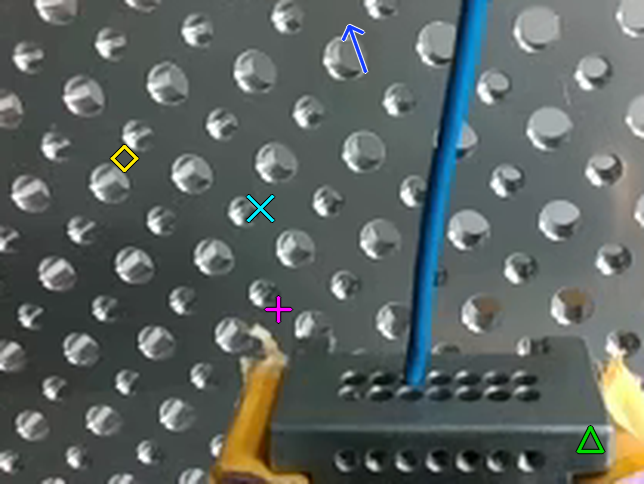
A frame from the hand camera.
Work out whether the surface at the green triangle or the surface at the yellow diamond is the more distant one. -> surface at the yellow diamond
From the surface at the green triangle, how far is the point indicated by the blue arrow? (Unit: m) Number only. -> 0.114
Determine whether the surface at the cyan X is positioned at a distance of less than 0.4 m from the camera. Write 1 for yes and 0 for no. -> 1
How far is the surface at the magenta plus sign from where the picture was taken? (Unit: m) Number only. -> 0.218
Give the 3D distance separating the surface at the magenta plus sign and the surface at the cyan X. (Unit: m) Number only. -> 0.025
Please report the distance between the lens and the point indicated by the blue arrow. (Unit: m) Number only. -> 0.191
